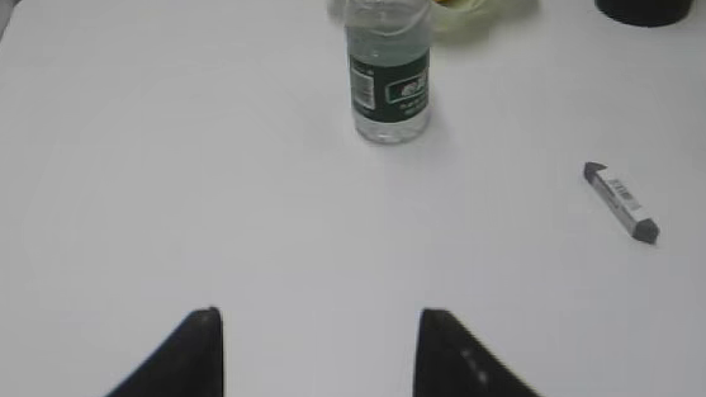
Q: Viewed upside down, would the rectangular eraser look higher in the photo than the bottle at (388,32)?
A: yes
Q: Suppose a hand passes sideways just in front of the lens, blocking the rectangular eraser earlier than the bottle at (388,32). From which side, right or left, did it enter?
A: right
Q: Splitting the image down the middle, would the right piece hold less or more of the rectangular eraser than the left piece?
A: more
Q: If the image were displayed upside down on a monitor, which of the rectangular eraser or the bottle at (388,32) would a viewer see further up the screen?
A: the rectangular eraser
